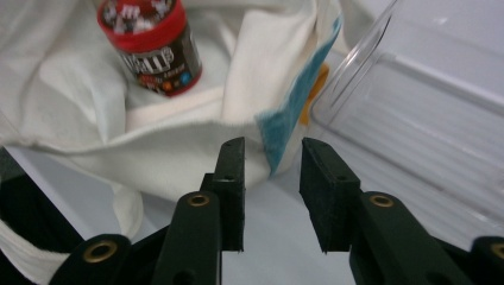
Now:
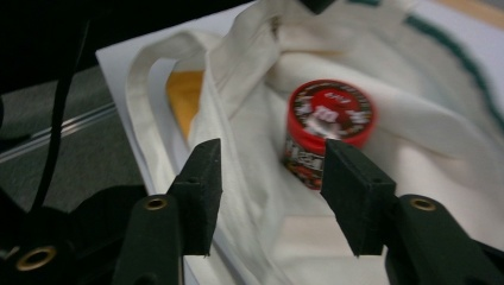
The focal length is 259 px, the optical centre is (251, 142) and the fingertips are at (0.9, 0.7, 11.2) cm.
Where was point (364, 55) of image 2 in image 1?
out of view
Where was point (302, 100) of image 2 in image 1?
[109, 4]
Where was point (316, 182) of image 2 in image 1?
[164, 87]
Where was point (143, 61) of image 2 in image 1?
out of view
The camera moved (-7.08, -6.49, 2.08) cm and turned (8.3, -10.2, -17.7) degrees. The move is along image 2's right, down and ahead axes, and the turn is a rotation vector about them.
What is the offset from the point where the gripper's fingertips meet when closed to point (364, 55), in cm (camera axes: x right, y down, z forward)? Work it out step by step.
Same point in image 1: out of view, so can't triangulate
Depth by eye ≈ 27.3 cm
Right of the camera ≈ 12.0 cm
Down from the camera ≈ -9.3 cm
Offset = (right, down, depth) - fingertips = (12.0, -9.3, 27.3) - (0.9, 0.7, 11.2) = (11.1, -10.0, 16.1) cm
Between the fingers? no
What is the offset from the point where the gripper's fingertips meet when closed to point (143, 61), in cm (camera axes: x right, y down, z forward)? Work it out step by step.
Same point in image 1: out of view, so can't triangulate
Depth by eye ≈ 27.0 cm
Right of the camera ≈ -11.4 cm
Down from the camera ≈ -8.5 cm
Offset = (right, down, depth) - fingertips = (-11.4, -8.5, 27.0) - (0.9, 0.7, 11.2) = (-12.3, -9.2, 15.8) cm
Between the fingers? no
